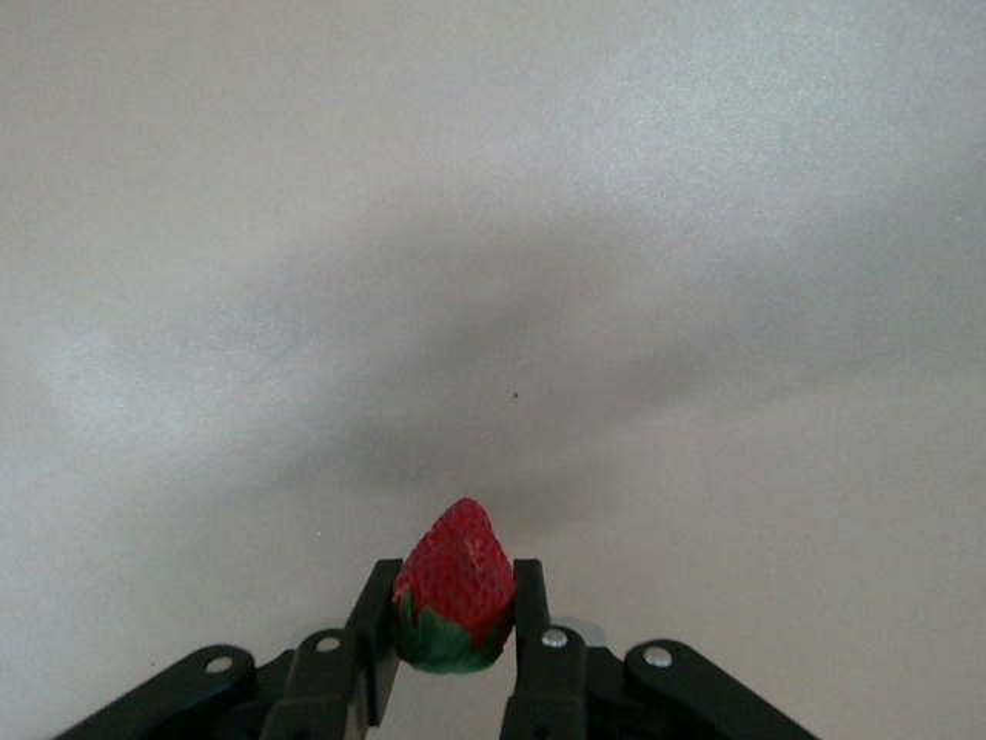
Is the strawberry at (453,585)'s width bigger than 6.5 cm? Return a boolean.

false

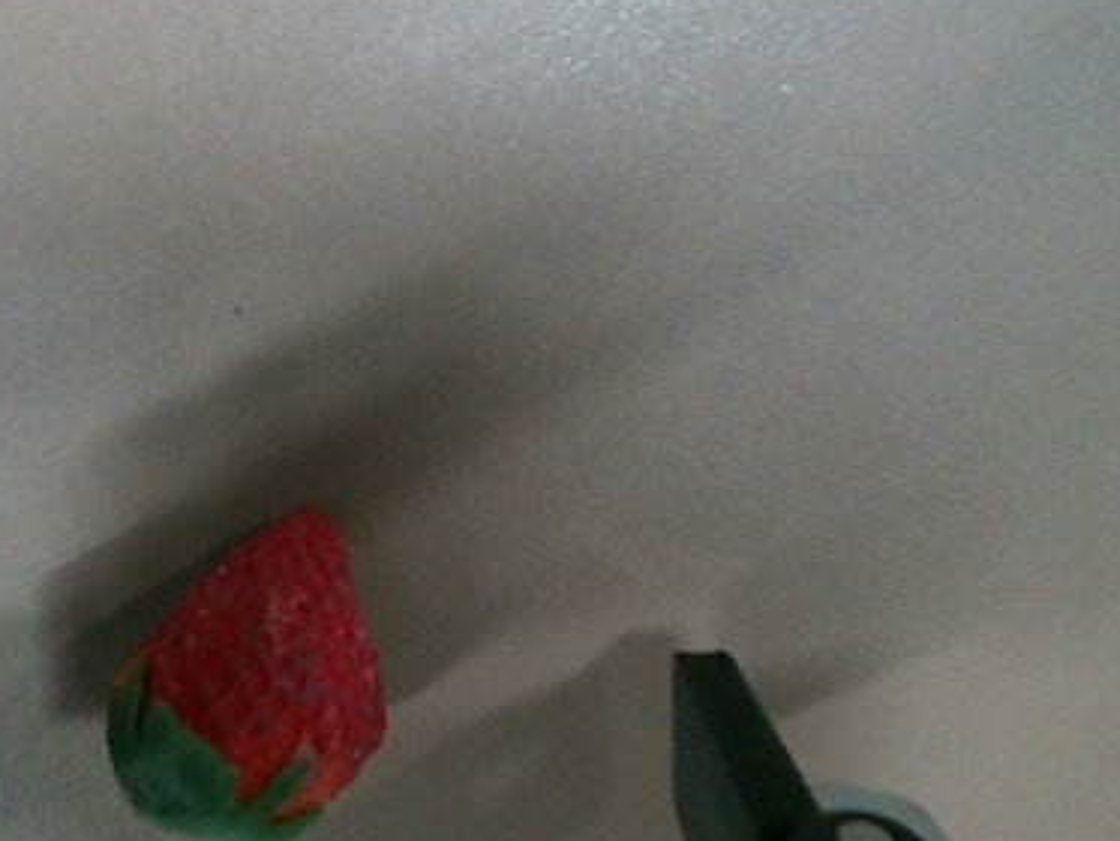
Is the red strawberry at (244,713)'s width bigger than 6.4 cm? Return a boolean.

false

